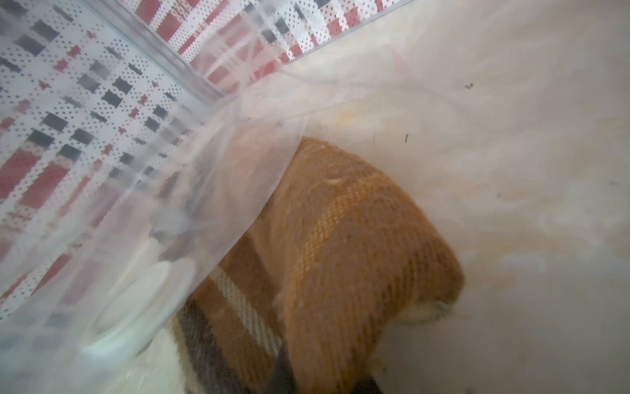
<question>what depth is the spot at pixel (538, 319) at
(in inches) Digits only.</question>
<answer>3.2</answer>
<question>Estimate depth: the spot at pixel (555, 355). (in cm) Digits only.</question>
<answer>7.5</answer>
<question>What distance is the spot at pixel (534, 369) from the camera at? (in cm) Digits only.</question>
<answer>7.7</answer>
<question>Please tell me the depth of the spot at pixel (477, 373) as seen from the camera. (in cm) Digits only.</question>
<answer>8.4</answer>
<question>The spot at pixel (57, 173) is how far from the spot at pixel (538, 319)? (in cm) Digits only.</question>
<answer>56.6</answer>
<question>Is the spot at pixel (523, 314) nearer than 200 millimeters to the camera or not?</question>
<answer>Yes</answer>
